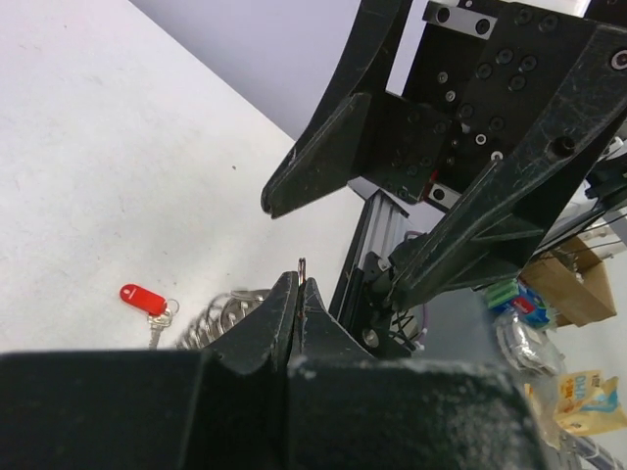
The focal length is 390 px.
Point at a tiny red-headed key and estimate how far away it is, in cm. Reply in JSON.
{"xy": [135, 296], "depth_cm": 39.2}
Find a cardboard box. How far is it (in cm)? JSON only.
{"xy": [584, 303], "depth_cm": 89.2}
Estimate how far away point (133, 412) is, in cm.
3.1
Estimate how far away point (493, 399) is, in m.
0.03
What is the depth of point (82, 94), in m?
0.50
